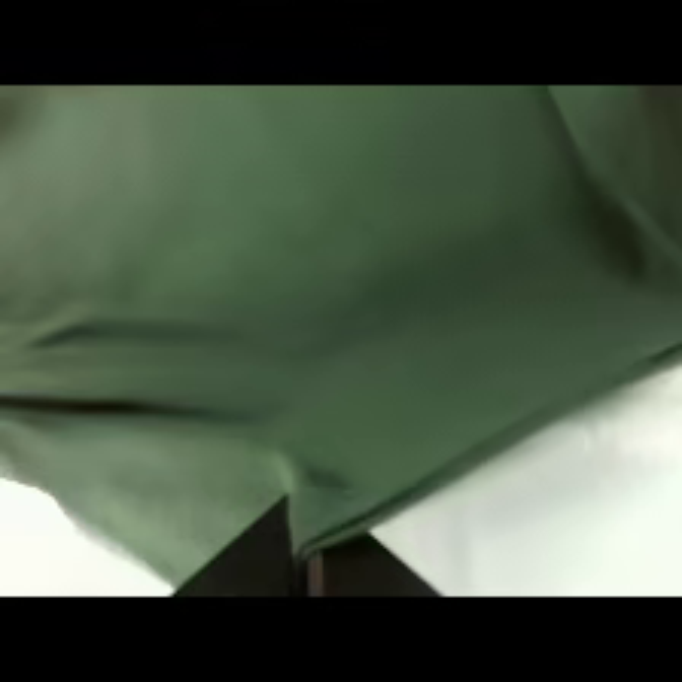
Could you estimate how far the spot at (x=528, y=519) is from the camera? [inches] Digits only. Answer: 11.1
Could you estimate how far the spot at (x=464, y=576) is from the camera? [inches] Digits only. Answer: 12.2
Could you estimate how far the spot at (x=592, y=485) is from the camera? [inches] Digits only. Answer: 10.3
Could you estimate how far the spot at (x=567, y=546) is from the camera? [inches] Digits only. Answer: 10.7
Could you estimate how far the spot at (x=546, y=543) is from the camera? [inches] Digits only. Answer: 11.0
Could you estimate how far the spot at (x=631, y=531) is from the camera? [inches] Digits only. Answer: 10.0
